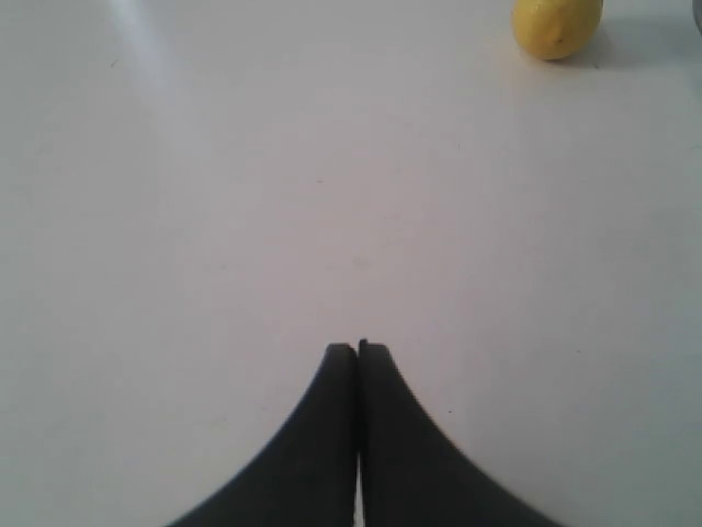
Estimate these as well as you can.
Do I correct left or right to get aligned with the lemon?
right
